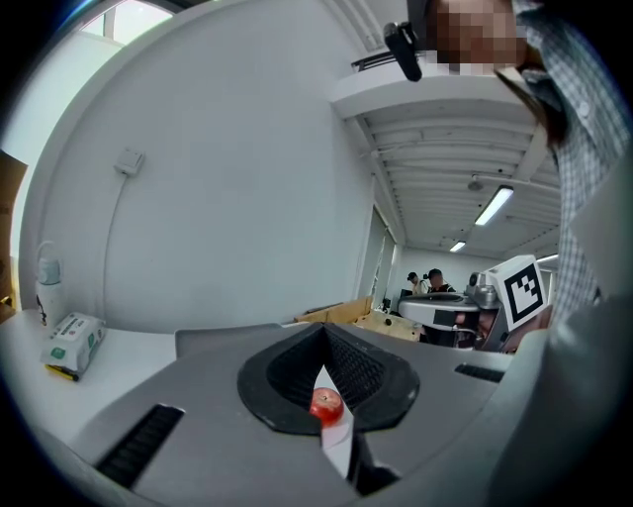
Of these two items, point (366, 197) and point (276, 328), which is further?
point (366, 197)

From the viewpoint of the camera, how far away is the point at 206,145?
1.399ft

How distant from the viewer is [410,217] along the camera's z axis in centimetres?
321.9

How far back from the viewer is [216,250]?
54.1cm

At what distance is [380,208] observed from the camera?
2662 mm

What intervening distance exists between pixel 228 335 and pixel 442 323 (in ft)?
1.863

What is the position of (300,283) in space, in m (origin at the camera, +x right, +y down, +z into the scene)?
(-0.120, 0.209, 0.985)

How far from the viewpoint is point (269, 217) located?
0.729 meters

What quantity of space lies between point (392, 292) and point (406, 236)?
77.65 inches

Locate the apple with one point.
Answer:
[325, 403]

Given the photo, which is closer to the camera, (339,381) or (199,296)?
(339,381)

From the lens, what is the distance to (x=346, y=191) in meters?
1.324

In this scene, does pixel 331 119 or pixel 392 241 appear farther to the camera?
pixel 392 241

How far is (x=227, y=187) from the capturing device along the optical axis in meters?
0.540

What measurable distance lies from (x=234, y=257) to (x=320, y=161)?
869mm

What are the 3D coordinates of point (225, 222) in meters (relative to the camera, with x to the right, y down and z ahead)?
(-0.387, -0.127, 0.556)

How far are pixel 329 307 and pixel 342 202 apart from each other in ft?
3.107

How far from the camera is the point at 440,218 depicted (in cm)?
274.9
